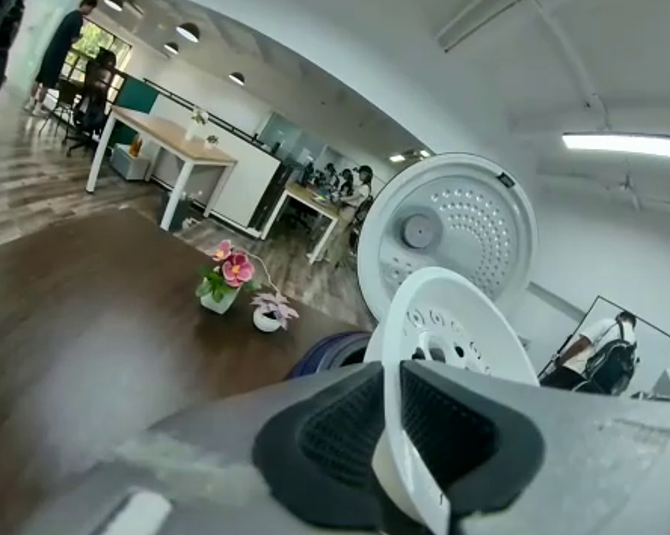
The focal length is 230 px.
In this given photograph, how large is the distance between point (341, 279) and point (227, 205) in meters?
1.744

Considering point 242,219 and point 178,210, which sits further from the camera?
point 242,219

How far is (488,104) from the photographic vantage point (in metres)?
2.365

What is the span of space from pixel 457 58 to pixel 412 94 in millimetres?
869

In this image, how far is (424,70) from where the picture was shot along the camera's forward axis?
222.9cm

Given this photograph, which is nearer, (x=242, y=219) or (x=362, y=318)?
(x=362, y=318)

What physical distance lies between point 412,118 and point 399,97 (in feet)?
1.094

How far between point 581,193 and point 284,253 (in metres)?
4.168

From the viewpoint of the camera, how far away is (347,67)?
2.237m

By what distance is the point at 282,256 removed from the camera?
9.224 ft

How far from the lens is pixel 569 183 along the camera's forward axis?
6.725 feet

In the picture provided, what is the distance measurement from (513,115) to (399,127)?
1.817m

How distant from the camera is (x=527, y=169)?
270.8cm

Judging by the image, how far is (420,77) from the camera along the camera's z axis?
2275 mm

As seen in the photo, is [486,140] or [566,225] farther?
[486,140]

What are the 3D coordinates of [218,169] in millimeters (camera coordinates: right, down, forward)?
(-1448, -1139, 2554)

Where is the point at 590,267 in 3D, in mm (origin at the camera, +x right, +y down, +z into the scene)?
(2931, 71, 1616)

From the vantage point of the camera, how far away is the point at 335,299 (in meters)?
2.423

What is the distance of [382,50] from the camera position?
2.147 metres

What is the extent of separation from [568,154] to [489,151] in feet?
3.934

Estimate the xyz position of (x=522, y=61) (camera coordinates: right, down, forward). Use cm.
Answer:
(198.5, -236.2, 138.0)
